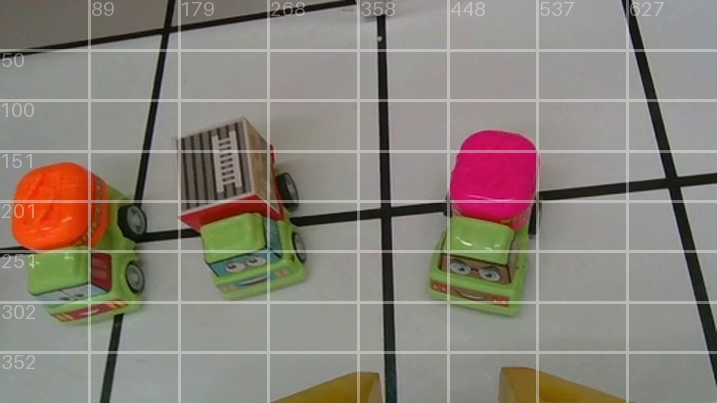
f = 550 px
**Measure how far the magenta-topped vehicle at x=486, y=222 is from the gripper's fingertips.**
7.1 centimeters

